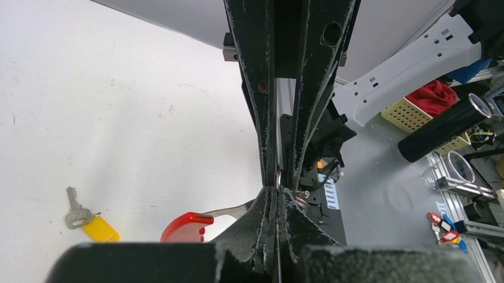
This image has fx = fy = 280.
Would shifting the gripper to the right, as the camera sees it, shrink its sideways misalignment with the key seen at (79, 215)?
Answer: No.
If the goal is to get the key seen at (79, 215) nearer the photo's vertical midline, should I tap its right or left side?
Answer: Left.
